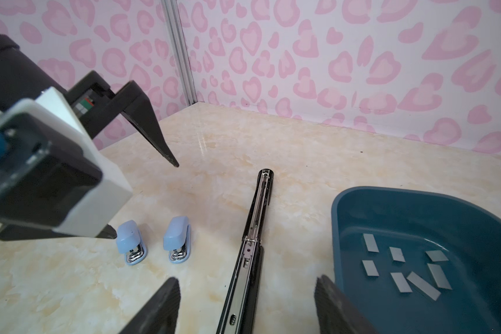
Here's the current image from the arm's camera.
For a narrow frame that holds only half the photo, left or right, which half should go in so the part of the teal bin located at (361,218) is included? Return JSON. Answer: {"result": "right"}
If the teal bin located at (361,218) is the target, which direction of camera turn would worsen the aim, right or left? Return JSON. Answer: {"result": "left"}
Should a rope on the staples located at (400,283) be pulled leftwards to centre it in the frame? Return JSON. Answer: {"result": "yes"}
